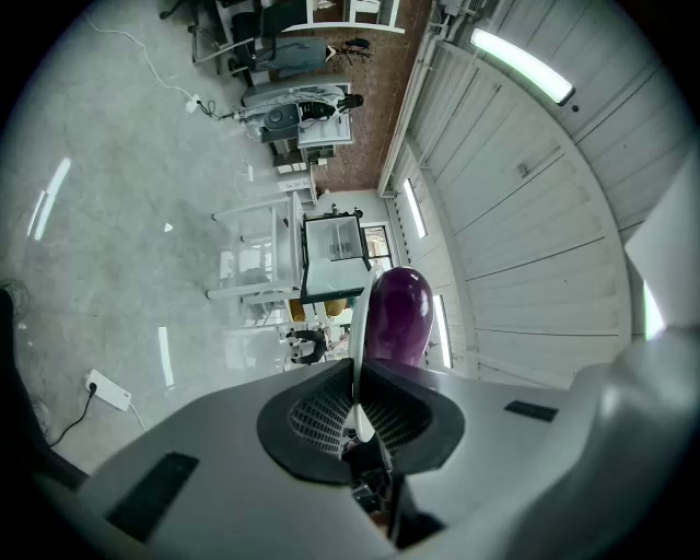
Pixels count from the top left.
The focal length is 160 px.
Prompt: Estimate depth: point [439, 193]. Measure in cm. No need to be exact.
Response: 251 centimeters.

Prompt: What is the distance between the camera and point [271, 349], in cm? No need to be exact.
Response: 201 centimeters.

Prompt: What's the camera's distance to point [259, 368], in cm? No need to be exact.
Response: 160 centimeters.

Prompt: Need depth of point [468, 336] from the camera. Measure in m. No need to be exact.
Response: 2.12 meters.

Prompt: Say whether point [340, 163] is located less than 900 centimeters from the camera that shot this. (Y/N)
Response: Y.

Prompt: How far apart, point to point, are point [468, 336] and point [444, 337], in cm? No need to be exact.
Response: 38 centimeters.

